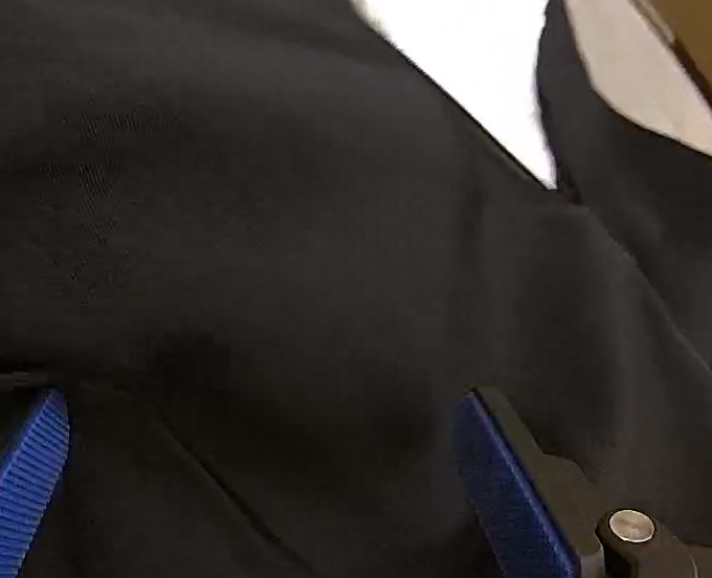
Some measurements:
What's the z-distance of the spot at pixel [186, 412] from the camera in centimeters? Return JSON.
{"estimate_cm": 13.2}
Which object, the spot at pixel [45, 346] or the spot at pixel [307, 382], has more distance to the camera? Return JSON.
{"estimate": "spot at pixel [307, 382]"}
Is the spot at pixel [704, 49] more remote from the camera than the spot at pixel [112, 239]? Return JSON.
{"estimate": true}
